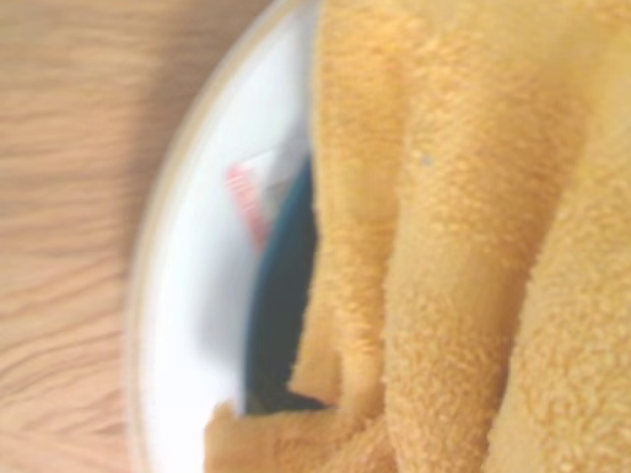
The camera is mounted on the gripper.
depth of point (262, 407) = 7.4 inches
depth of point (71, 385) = 7.9 inches
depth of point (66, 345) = 7.8 inches
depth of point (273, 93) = 7.1 inches
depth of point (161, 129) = 7.6 inches
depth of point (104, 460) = 7.9 inches
